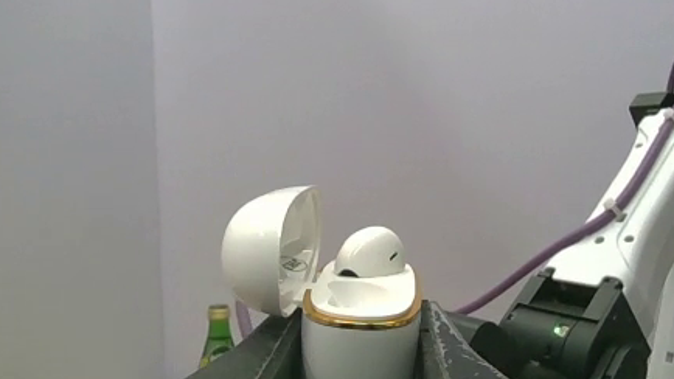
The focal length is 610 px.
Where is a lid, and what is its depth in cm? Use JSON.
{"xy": [270, 241], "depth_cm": 11.1}
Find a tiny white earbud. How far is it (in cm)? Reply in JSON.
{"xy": [371, 252], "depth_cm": 13.3}
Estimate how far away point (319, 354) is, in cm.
10.8
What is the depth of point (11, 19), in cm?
75.6
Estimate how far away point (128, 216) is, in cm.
94.7
